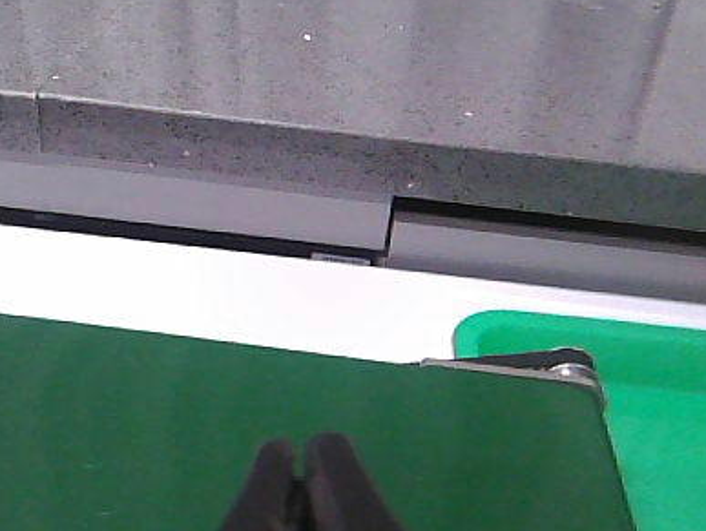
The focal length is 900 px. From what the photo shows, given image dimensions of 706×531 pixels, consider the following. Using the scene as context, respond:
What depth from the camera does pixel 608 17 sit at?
2.676 feet

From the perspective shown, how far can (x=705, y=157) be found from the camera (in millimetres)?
567

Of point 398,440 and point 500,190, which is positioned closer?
point 398,440

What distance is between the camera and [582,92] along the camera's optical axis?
641 mm

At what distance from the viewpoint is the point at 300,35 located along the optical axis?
68.0 centimetres

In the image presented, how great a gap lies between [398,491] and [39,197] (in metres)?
0.356

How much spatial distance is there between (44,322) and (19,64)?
246 mm

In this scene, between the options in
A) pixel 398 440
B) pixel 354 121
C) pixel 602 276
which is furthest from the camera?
pixel 602 276

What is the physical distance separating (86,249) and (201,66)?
5.72 inches

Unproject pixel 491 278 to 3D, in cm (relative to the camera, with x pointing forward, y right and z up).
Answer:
(60.8, 9.2, -0.9)

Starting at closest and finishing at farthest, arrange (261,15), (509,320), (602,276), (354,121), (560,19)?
(509,320) < (354,121) < (602,276) < (261,15) < (560,19)

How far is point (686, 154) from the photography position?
57.0cm

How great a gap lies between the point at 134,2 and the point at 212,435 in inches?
18.17

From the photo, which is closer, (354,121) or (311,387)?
(311,387)

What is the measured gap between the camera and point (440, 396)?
0.380 meters

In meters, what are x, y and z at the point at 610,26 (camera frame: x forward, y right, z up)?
(0.794, 0.221, 0.206)

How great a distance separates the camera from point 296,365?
38.5cm

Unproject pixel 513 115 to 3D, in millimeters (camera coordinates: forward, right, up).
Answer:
(591, 104, 97)

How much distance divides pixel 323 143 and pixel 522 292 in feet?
0.537

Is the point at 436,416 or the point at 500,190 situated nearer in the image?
the point at 436,416

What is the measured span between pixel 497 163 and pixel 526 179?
21 mm

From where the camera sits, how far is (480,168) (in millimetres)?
549

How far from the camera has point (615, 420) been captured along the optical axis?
490mm
